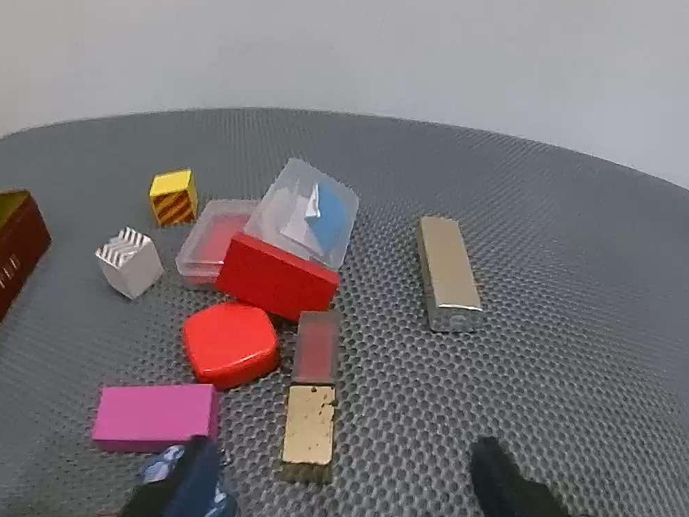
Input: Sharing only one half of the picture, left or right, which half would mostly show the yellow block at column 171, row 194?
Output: left
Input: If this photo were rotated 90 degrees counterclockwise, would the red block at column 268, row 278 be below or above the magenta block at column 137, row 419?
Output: above
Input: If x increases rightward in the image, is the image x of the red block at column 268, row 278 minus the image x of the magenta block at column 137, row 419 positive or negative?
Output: positive
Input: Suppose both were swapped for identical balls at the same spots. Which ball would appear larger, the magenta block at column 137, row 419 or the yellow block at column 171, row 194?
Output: the magenta block
